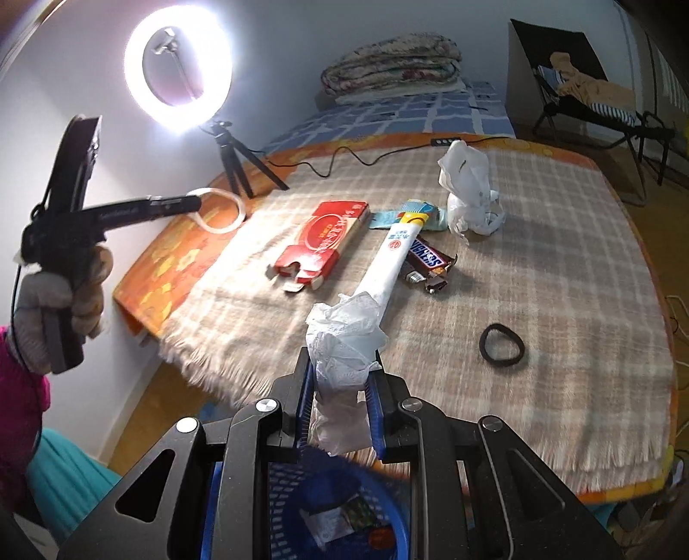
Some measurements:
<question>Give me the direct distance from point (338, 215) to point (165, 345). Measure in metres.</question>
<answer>0.320 m</answer>
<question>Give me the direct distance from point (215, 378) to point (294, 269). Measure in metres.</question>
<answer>0.160 m</answer>
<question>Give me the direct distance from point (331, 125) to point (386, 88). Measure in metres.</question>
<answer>0.461 m</answer>
